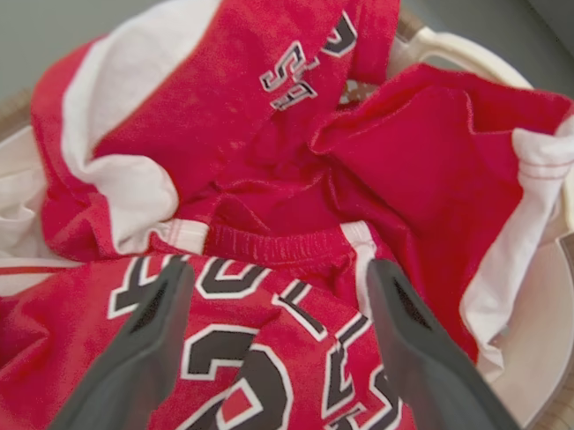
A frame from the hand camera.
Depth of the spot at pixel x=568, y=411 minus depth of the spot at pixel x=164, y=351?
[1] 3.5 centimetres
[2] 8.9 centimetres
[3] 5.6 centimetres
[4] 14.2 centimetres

[2]

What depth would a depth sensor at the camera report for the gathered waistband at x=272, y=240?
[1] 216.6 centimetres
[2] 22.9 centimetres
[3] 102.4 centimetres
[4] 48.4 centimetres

[2]

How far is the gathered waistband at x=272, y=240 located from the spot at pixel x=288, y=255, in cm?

1.2 centimetres

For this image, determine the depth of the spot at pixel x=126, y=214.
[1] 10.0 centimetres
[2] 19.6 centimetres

[2]

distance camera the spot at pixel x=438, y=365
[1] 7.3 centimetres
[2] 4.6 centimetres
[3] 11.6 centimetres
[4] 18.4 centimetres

[1]

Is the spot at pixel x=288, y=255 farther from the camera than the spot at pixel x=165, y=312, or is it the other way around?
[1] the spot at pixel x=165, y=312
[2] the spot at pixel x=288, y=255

[2]

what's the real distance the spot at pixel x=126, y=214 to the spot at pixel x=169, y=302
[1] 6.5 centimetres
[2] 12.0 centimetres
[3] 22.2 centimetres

[2]

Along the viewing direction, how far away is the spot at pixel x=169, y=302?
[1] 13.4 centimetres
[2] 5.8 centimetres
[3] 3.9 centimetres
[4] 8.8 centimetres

[4]

